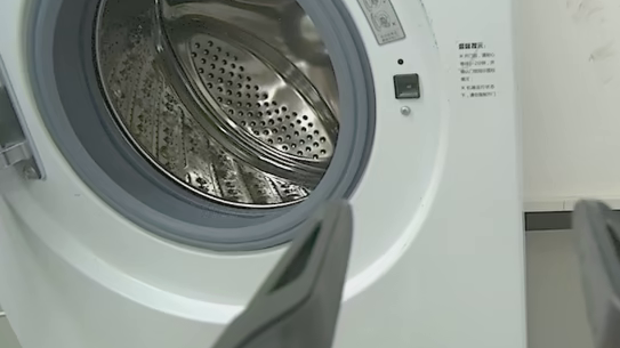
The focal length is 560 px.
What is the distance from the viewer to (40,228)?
2.276 ft

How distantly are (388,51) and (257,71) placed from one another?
1.643 ft

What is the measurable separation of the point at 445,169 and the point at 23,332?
56.7cm

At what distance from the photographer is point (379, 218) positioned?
22.14 inches

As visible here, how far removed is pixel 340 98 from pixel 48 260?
0.391 metres

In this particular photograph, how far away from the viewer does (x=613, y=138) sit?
100.2 cm

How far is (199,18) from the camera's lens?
0.968 meters

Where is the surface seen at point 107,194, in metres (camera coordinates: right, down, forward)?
(-0.208, 0.022, 0.664)

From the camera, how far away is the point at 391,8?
47.7 cm

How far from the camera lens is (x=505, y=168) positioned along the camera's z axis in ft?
1.569

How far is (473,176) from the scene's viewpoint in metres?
0.492

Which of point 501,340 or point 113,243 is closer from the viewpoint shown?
point 501,340

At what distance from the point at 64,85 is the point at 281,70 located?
378 millimetres

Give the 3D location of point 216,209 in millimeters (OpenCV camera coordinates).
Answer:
(-100, 39, 665)

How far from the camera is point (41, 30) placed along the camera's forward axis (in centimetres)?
60.5

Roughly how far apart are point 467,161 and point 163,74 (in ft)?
2.101

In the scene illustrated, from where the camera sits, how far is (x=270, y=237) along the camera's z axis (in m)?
0.616

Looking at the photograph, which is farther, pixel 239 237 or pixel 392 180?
pixel 239 237

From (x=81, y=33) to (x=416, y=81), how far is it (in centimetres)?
35.2

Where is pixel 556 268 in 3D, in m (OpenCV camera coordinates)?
(0.459, 0.180, 0.997)

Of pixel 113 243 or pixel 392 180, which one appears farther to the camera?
pixel 113 243
